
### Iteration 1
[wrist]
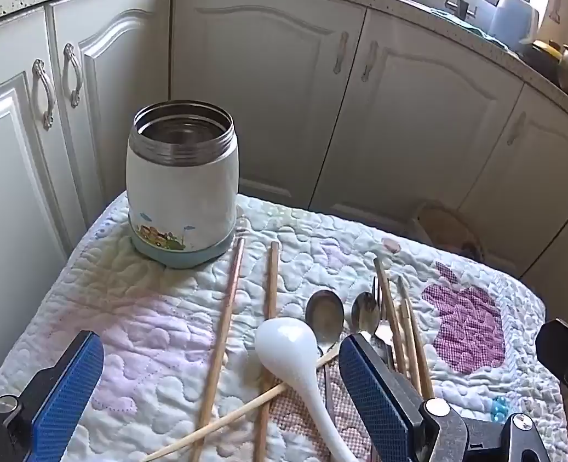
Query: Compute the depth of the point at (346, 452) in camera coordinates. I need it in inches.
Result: Roughly 8 inches
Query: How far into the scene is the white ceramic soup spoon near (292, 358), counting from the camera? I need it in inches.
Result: Roughly 10 inches
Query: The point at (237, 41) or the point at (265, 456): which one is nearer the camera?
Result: The point at (265, 456)

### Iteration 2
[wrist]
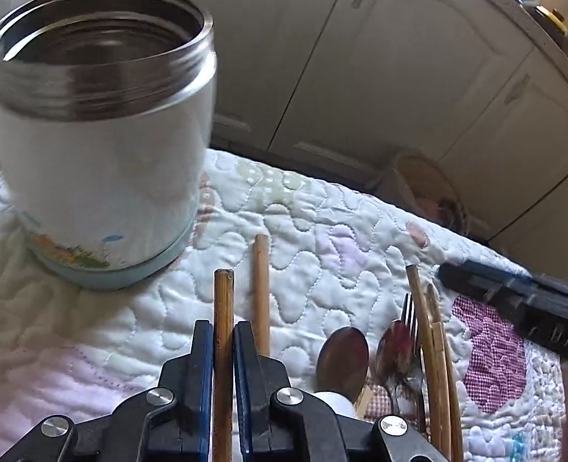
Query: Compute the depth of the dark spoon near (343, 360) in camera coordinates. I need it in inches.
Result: Roughly 7 inches
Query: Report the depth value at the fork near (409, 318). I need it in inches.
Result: Roughly 8 inches
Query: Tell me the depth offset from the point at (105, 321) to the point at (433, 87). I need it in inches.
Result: Roughly 22 inches
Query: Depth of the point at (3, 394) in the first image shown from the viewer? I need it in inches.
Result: Roughly 7 inches
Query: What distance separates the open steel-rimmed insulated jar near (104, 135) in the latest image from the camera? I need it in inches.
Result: Roughly 3 inches
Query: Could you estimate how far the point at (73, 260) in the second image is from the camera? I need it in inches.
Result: Roughly 5 inches
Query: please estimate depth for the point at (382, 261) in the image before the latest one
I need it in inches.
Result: Roughly 14 inches
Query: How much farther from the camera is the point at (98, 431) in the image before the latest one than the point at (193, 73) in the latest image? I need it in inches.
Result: 3 inches
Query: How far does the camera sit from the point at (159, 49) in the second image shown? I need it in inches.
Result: Roughly 5 inches
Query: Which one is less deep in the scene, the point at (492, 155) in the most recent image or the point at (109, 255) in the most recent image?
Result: The point at (109, 255) in the most recent image
